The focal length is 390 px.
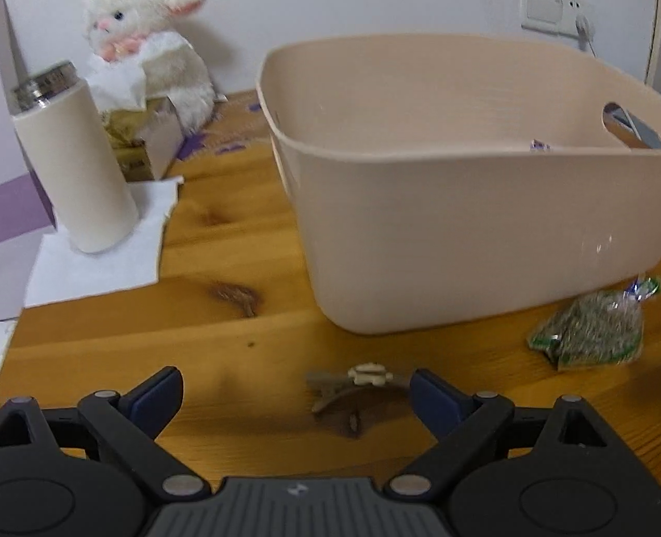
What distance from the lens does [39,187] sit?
44.0cm

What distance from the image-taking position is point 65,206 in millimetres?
247

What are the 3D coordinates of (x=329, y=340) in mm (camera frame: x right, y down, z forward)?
(0, 40, 216)

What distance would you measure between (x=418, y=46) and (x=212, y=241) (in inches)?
9.01

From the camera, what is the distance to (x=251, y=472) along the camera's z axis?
164mm

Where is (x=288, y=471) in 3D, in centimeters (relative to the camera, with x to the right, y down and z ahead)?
(-1.8, 9.5, 16.4)

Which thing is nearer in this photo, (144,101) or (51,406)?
(51,406)

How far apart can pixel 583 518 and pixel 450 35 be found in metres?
0.331

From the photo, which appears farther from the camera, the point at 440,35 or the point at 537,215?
the point at 440,35

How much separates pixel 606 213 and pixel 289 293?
18.8cm

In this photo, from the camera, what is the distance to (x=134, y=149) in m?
0.320

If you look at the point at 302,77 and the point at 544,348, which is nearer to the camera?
the point at 544,348

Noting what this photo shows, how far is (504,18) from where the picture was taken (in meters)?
0.491

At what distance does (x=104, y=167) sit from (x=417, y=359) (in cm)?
25.8

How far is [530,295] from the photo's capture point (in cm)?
19.8

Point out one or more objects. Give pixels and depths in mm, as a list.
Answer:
- cream thermos (77,164): 230 mm
- wooden table (219,305): 238 mm
- brown hair clip (352,393): 191 mm
- tissue box (144,141): 320 mm
- beige plastic bin (479,232): 150 mm
- white napkin (102,259): 275 mm

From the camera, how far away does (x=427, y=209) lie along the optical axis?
0.452 feet

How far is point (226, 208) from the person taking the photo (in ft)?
1.018
